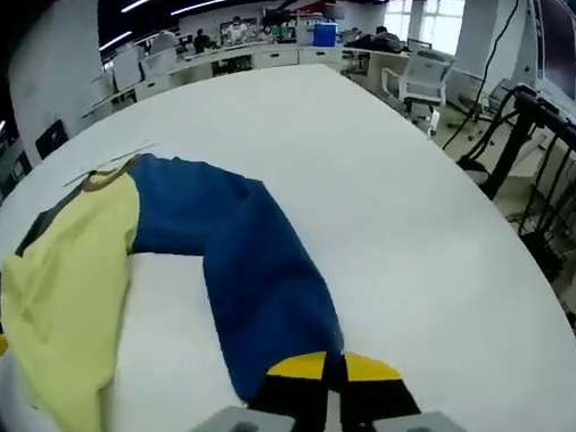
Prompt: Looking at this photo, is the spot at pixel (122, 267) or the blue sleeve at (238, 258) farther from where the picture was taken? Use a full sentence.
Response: Out of the spot at pixel (122, 267) and the blue sleeve at (238, 258), the one further from the camera is the spot at pixel (122, 267).

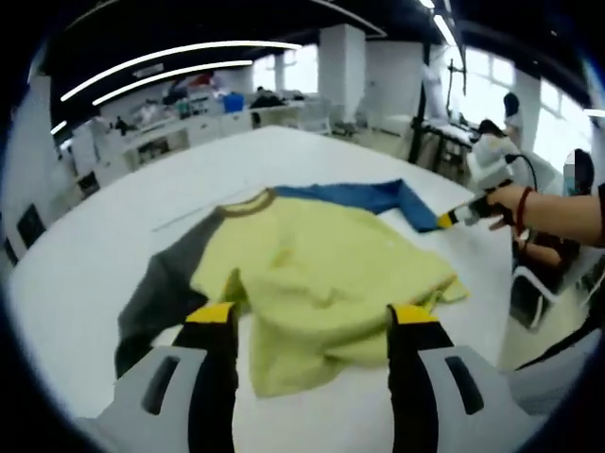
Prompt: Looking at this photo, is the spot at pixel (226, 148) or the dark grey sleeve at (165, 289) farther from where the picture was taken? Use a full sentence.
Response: Out of the spot at pixel (226, 148) and the dark grey sleeve at (165, 289), the one further from the camera is the spot at pixel (226, 148).

